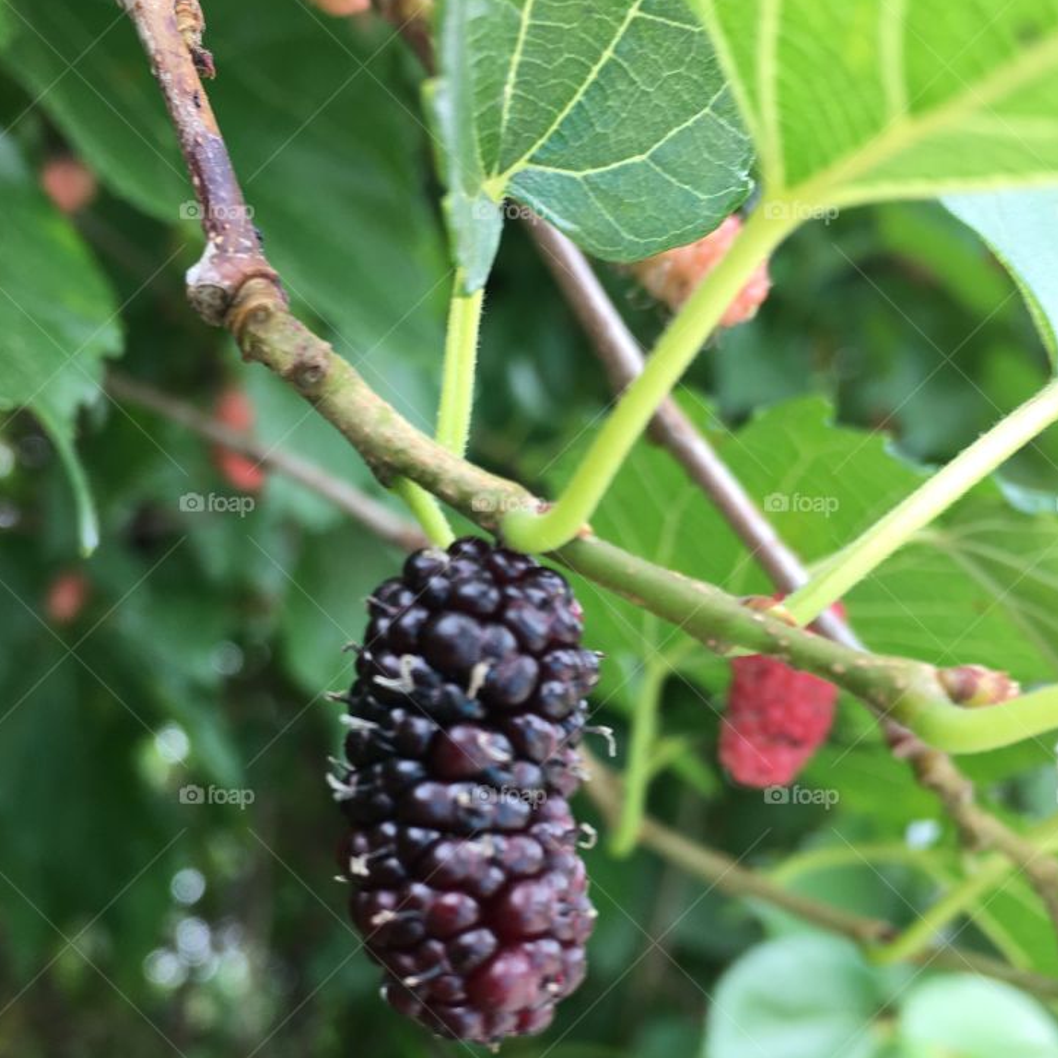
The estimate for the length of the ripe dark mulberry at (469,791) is 27 millimetres.
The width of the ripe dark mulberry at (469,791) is 13 millimetres.
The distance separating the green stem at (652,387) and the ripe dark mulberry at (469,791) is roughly 24 millimetres.
